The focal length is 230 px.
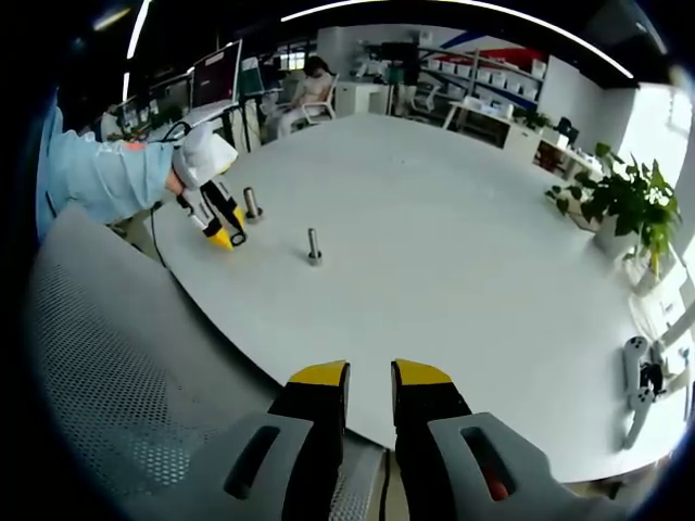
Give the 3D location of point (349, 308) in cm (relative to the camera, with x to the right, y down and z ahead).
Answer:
(-1.6, 6.0, 28.4)

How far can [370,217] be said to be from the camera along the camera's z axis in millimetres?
413

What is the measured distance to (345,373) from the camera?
8.9 cm

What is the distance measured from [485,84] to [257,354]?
537.3 centimetres

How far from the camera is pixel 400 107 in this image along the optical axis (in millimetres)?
3676

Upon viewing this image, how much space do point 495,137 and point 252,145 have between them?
13.744 feet

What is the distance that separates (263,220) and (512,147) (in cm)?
281.7

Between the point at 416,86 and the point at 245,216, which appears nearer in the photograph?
the point at 245,216

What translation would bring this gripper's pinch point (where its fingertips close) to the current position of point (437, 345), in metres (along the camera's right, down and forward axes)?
(0.078, 0.046, 0.124)

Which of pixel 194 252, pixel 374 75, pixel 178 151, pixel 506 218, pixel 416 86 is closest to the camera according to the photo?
pixel 178 151

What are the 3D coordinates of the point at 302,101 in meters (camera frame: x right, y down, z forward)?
(-0.656, -1.751, 2.030)

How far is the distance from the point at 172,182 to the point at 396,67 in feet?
13.490

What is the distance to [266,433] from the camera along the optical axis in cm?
5.1

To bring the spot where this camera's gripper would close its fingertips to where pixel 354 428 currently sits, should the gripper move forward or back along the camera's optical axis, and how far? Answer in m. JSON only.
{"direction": "forward", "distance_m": 0.057}

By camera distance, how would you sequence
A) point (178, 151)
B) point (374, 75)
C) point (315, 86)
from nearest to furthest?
point (178, 151) → point (315, 86) → point (374, 75)

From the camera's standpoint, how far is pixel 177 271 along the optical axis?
1.007ft

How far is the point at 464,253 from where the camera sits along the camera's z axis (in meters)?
0.359

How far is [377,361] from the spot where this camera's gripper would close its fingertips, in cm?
12.3

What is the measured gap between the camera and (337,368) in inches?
3.58

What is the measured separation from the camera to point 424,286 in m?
0.312

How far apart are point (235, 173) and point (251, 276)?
418 millimetres

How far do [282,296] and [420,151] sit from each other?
643mm

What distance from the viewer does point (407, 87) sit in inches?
140.78

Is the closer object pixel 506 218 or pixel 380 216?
pixel 380 216

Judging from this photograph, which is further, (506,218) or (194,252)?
(506,218)

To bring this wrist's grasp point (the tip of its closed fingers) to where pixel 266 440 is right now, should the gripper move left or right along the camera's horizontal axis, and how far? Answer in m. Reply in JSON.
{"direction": "left", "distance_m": 0.040}

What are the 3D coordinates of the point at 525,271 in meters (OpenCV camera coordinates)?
(0.290, 0.020, 0.336)
